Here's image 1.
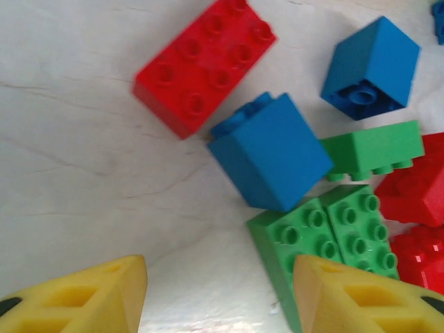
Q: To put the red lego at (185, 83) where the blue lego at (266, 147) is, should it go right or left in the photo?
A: right
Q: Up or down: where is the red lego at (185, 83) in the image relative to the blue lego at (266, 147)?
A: up
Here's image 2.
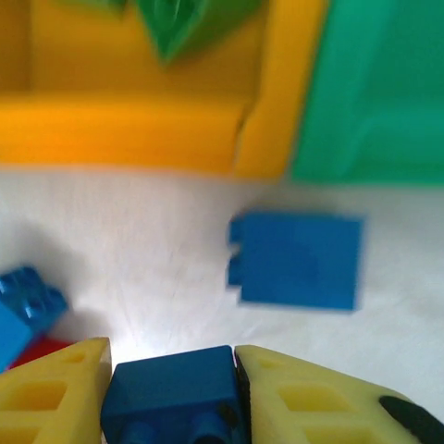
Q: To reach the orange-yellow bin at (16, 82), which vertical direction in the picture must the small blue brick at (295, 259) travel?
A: up
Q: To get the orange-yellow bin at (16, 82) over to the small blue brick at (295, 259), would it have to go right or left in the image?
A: right
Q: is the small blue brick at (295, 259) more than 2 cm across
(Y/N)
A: Y
